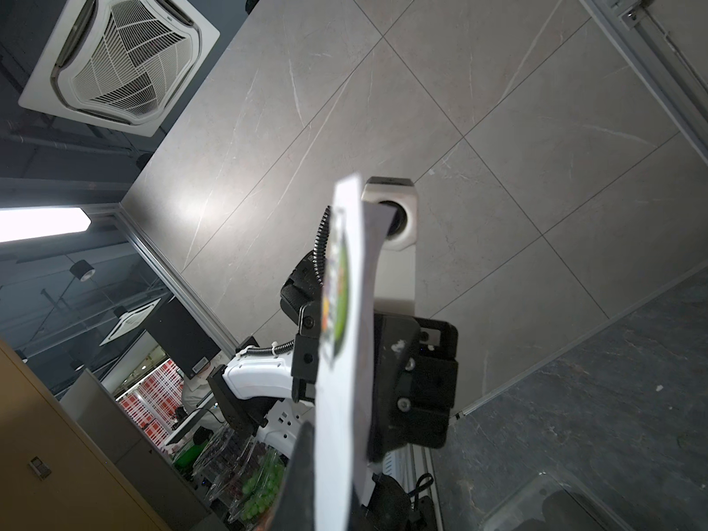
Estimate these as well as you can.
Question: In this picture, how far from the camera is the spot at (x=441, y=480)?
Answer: The spot at (x=441, y=480) has a depth from the camera of 58 centimeters.

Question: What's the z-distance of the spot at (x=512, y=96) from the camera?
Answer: In camera coordinates, the spot at (x=512, y=96) has a depth of 61 centimeters.

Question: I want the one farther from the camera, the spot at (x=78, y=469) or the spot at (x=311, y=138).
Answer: Of the spot at (x=78, y=469) and the spot at (x=311, y=138), the more distant from the viewpoint is the spot at (x=78, y=469).

